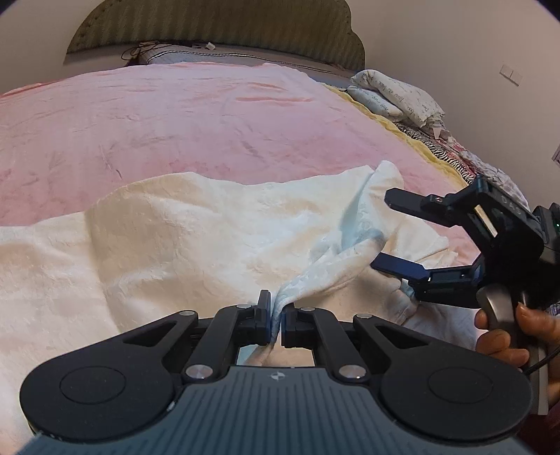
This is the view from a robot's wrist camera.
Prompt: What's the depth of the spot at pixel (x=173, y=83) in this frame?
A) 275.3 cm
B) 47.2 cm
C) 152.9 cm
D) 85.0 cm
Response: B) 47.2 cm

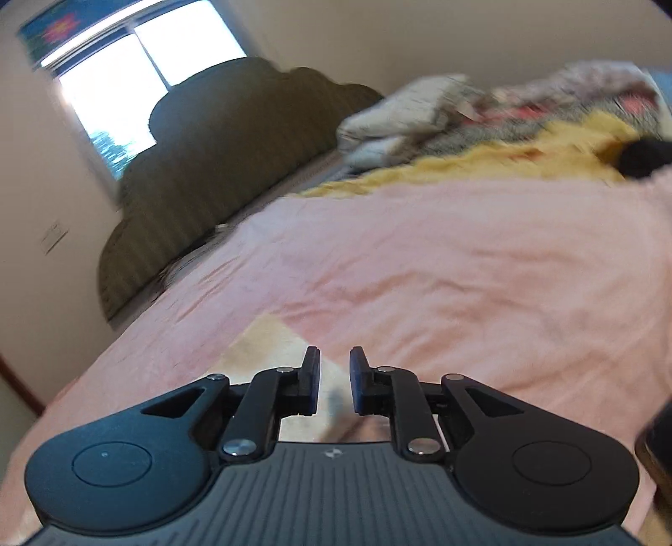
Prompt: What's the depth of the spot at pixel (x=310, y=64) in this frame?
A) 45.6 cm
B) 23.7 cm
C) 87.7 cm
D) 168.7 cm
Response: D) 168.7 cm

